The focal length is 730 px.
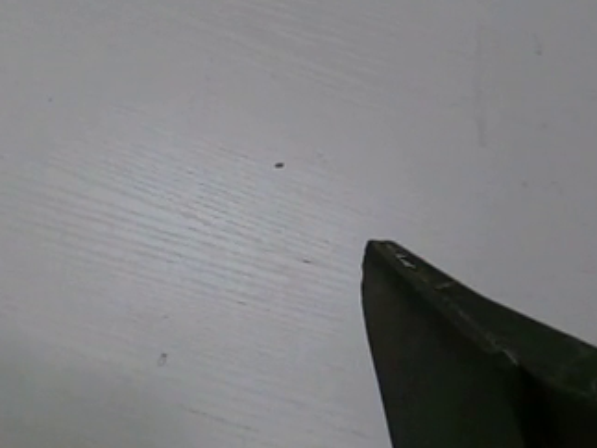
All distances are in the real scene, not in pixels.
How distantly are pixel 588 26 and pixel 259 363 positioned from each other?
24.7 centimetres

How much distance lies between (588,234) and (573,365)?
0.966ft

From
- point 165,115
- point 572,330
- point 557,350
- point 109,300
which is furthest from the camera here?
point 572,330

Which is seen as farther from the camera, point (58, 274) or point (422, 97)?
point (422, 97)

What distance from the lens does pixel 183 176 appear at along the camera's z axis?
313mm

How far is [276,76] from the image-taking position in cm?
33.7

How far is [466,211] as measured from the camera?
1.144 feet

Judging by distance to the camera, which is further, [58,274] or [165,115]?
[165,115]

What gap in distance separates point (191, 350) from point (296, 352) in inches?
1.75

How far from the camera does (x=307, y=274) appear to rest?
319mm

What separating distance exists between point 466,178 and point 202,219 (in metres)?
0.13

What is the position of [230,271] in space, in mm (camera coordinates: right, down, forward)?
(-29, 20, 309)

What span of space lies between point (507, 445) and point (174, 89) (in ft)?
0.85

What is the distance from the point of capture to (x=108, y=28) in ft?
1.04

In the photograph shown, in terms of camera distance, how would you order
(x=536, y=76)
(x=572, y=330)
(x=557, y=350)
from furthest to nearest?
(x=536, y=76)
(x=572, y=330)
(x=557, y=350)

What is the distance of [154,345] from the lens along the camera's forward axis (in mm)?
293

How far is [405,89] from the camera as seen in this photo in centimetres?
35.5

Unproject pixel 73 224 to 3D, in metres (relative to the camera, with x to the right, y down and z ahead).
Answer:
(-0.094, 0.001, 0.294)

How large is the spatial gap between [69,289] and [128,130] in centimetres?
7.4

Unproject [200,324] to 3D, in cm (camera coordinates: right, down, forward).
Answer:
(-4.1, 4.1, 30.1)

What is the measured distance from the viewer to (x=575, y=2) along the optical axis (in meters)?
0.40

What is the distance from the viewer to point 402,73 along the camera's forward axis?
0.36 m
